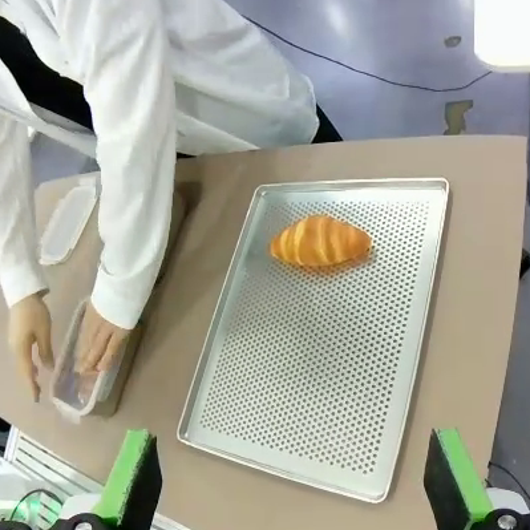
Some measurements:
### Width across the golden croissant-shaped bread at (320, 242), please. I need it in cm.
7

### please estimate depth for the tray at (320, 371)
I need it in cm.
59

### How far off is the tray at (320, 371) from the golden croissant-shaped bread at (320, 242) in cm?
16

